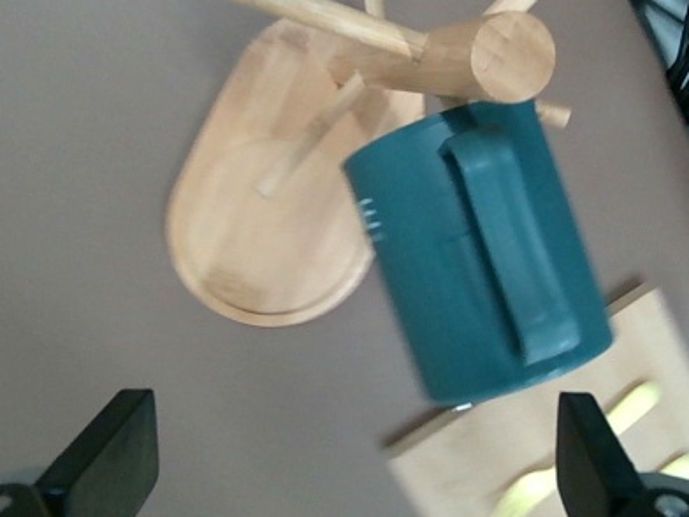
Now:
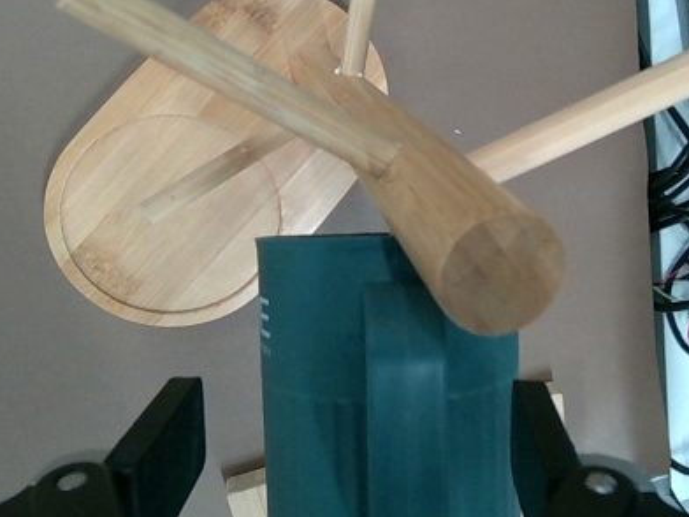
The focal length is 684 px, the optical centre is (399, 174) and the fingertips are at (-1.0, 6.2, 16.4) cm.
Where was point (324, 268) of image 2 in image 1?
[404, 146]
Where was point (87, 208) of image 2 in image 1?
[203, 240]
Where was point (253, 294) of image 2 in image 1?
[361, 269]
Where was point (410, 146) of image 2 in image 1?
[433, 30]
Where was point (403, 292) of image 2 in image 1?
[470, 132]
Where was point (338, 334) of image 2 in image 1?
[435, 190]
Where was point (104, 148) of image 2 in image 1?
[203, 186]
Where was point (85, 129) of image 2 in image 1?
[183, 174]
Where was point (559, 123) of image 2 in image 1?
out of view
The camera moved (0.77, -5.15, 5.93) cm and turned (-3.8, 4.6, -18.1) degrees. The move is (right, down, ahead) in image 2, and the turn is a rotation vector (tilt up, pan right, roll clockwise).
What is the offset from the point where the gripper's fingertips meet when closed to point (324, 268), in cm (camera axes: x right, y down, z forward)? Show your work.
Same point in image 1: (404, 146)
Lens distortion: small
Corrected for the turn = (404, 146) rotated by (3.8, -4.6, 18.1) degrees = (365, 95)
Parallax in y = 95 - 268 = -173 px
Pixels from centre = 95 - 174 = -79 px
Depth = (focal length × move down - pixels from centre × move ahead) / parallax = (684 × (-5.15) - (-79) × 5.93) / (-173) = (-3522.6 - (-468.47)) / (-173) = -3054.13 / (-173) = 17.7 cm
Right of the camera = (x - centre x) × depth / focal length = (324 - 399) × 17.7 / 684 = -1.9 cm
Down from the camera = (y - centre y) × depth / focal length = (268 - 174) × 17.7 / 684 = 2.4 cm
From the fingertips = (right, down, depth) - fingertips = (-1.9, 2.4, 17.7) - (-1.0, 6.2, 16.4) = (-0.9, -3.8, 1.3) cm
Would the fingertips close on that exact spot? no
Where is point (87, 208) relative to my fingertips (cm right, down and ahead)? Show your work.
Same point in image 1: (203, 240)
Lens distortion: small
Corrected for the turn = (203, 240) rotated by (3.8, -4.6, 18.1) degrees = (139, 122)
Parallax in y = 122 - 208 = -86 px
Pixels from centre = 122 - 174 = -52 px
Depth = (focal length × move down - pixels from centre × move ahead) / parallax = (684 × (-5.15) - (-52) × 5.93) / (-86) = (-3522.6 - (-308.36)) / (-86) = -3214.24 / (-86) = 37.4 cm
Right of the camera ≈ -17.2 cm
Down from the camera ≈ 1.8 cm
From the fingertips = (right, down, depth) - fingertips = (-17.2, 1.8, 37.4) - (-1.0, 6.2, 16.4) = (-16.2, -4.4, 21.0) cm
Would the fingertips close on that exact spot? no
